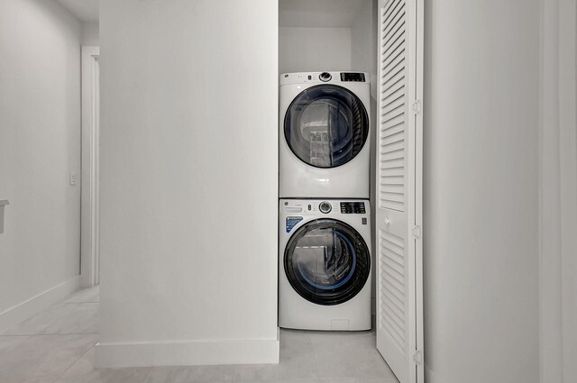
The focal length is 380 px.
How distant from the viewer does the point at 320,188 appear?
2551 millimetres

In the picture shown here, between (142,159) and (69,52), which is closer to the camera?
(142,159)

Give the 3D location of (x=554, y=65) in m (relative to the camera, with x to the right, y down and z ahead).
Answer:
(0.56, -0.27, 0.80)

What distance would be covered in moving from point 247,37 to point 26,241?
87.9 inches

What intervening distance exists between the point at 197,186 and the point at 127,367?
1.04 meters

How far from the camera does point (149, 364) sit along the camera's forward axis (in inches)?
80.2

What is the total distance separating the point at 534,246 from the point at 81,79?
3803mm

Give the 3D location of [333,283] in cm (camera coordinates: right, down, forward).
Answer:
(30, 61, 251)

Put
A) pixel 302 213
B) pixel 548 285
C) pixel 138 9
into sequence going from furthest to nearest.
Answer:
pixel 302 213, pixel 138 9, pixel 548 285

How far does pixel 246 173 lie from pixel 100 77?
94 centimetres

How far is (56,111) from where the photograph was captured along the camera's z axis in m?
3.16

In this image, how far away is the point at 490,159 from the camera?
126cm

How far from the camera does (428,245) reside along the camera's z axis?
173 centimetres

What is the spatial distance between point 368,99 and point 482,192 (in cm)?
140

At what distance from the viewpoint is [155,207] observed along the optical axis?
6.73ft

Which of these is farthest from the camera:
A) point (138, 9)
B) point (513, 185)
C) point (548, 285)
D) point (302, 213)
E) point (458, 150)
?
point (302, 213)

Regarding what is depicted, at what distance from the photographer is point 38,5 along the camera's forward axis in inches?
116

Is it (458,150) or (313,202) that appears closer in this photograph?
(458,150)

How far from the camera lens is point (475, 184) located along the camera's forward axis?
1.35m

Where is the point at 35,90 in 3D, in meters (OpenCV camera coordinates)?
(-1.95, -0.78, 2.91)

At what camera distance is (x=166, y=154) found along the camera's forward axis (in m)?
2.05

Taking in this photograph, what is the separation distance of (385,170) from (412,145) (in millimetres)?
398

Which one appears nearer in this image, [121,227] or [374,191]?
[121,227]
